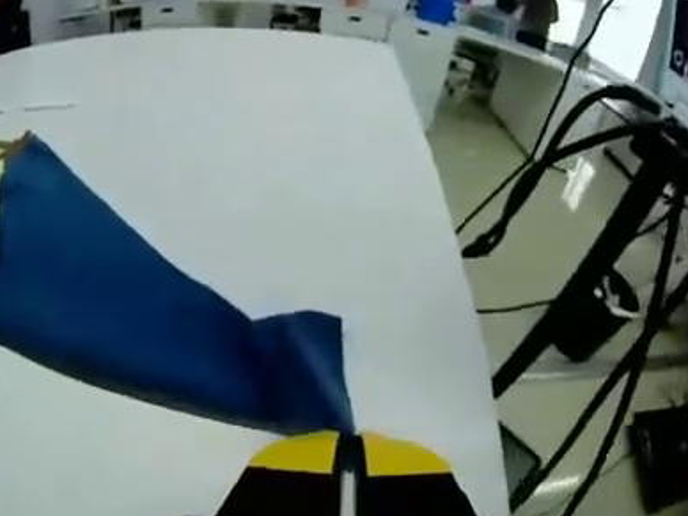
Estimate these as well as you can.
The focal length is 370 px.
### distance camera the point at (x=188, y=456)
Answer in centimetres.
Roughly 12.9 centimetres

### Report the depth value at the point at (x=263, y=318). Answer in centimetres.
Roughly 18.9 centimetres

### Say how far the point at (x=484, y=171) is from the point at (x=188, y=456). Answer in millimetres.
Roughly 2322 millimetres

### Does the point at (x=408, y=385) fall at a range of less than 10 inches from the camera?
Yes

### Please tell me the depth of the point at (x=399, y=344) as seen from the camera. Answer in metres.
Roughly 0.189 metres

